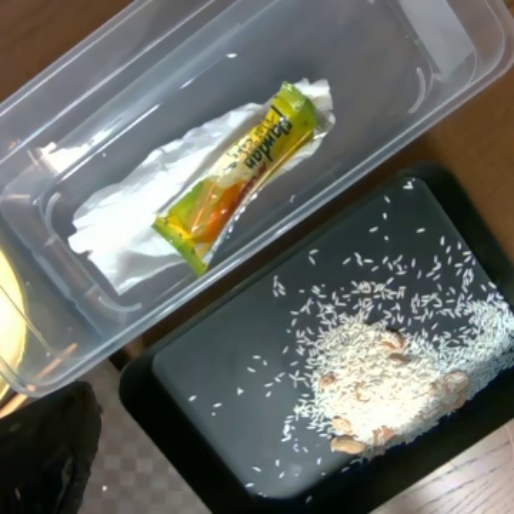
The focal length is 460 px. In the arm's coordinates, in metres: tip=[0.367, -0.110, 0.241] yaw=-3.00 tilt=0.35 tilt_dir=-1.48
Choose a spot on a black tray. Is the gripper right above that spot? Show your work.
Black tray: at (219, 444)
Where the gripper would land: (316, 274)
Error right in the picture ≈ -0.075 m
Error up in the picture ≈ -0.135 m
Picture right, in the arm's axes = (cos(yaw), sin(yaw)) = (cos(-3.00), sin(-3.00)) = (-0.990, -0.141)
Picture up, in the arm's axes = (-sin(yaw), cos(yaw)) = (0.141, -0.990)
Move = error right · picture right + error up · picture up = -0.075 · (-0.990, -0.141) + (-0.135) · (0.141, -0.990) = (0.055, 0.144) m
Target = tip + move = (0.367, -0.110) + (0.055, 0.144) = (0.422, 0.034) m
Distance to move = √(0.055² + 0.144²) = 0.154 m
Lined up (within 0.02 m)? 0.154 ≥ 0.02, so no
